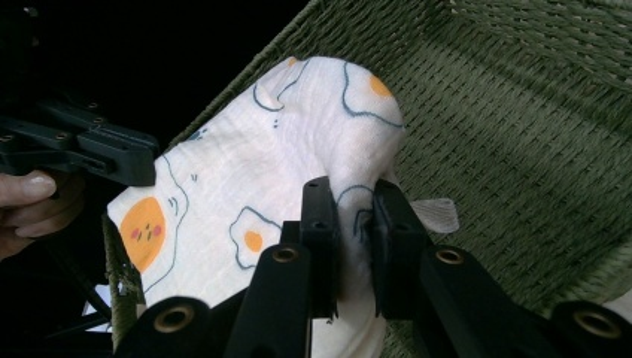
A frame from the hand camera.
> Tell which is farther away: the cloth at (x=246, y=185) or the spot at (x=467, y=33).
the spot at (x=467, y=33)
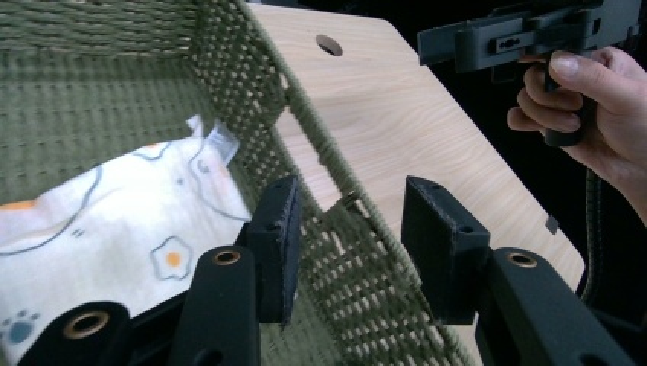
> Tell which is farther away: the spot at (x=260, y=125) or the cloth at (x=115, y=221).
the spot at (x=260, y=125)
